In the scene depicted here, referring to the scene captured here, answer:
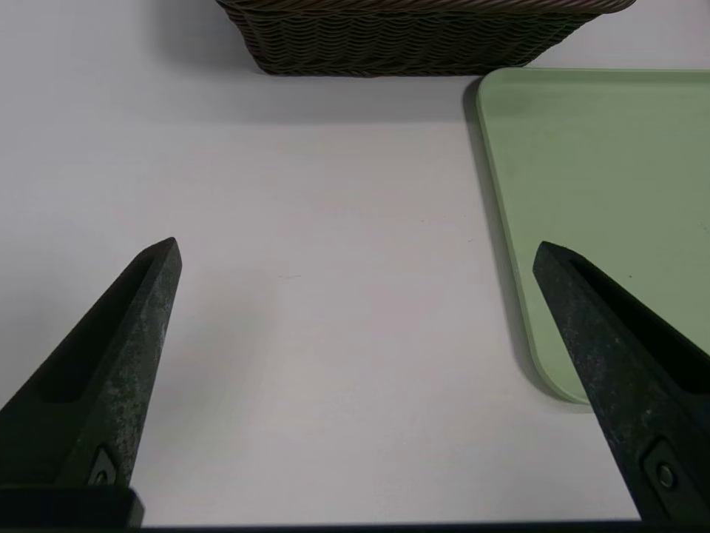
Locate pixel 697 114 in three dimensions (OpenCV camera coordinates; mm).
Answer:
(285, -127, 415)

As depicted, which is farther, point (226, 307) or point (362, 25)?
point (362, 25)

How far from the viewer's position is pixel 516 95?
1.316 feet

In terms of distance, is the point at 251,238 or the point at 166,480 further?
the point at 251,238

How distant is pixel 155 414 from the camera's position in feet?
0.878

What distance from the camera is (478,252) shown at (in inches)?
13.28

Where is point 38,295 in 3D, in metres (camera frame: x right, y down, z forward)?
(-0.200, 0.018, 0.287)

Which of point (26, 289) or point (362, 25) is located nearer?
point (26, 289)

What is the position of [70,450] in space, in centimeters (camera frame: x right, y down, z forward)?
(-3.9, 2.5, 6.2)

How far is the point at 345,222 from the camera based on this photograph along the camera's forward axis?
33.5 cm

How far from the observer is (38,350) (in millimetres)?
274

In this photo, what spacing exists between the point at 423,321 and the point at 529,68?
0.238 meters

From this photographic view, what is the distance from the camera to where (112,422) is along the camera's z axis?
7.6 cm

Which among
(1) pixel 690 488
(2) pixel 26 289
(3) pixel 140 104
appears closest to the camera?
(1) pixel 690 488

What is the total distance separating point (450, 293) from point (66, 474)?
28.1 cm

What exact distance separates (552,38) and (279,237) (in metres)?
0.252

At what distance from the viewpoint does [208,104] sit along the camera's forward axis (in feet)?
1.192

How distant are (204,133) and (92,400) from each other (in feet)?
1.032

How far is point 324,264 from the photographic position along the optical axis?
0.319 m

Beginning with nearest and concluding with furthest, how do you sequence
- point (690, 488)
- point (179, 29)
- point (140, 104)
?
point (690, 488)
point (140, 104)
point (179, 29)

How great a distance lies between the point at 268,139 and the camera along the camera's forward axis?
0.356 meters

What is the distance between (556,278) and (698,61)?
458 millimetres

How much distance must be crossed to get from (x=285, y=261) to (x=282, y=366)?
70 millimetres
